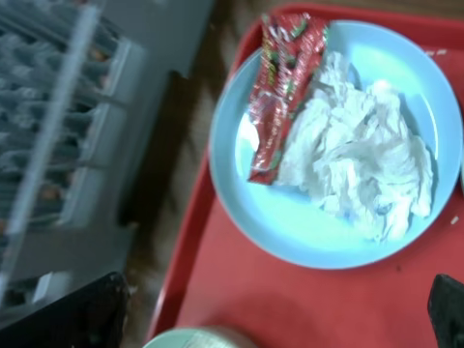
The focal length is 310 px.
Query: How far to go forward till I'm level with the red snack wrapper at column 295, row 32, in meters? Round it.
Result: about 0.20 m
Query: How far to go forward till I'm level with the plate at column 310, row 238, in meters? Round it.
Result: about 0.13 m
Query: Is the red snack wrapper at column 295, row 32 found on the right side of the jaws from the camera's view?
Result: yes
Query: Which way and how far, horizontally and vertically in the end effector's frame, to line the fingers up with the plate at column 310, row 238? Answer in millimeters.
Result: 25 mm to the right and 77 mm down
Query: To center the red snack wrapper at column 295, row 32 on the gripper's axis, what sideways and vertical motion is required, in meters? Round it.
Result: 0.01 m to the right and 0.07 m up
